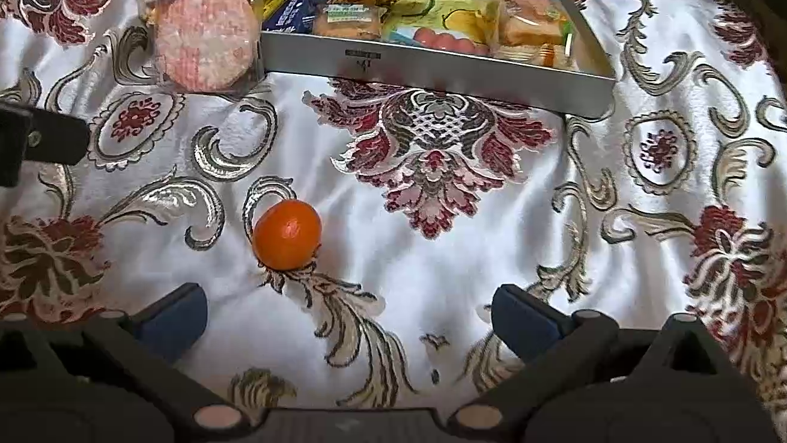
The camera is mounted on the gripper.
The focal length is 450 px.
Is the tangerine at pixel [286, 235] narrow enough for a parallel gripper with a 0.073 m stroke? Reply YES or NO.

YES

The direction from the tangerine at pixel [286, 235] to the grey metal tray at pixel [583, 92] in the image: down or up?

up

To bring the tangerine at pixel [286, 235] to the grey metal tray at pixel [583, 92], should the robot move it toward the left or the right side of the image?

right

